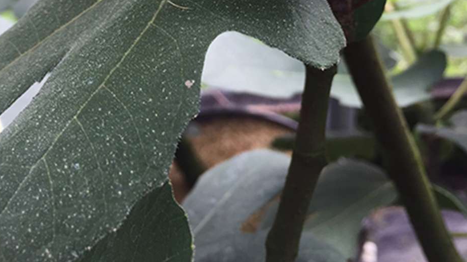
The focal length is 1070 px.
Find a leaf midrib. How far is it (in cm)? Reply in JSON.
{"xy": [105, 79], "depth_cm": 27.0}
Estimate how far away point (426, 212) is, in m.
0.37
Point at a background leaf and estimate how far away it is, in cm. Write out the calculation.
Position in the image: (288, 73)
Edges: (205, 64), (434, 82)
Span in pixels = sqrt((434 - 205)^2 + (82 - 64)^2) = 230 px
True span ≈ 10.5 cm
Depth = focal length * true span / span in pixels = 1070 * 10.5 / 230 = 48.8 cm
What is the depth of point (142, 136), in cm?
26.1
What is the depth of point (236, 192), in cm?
44.8
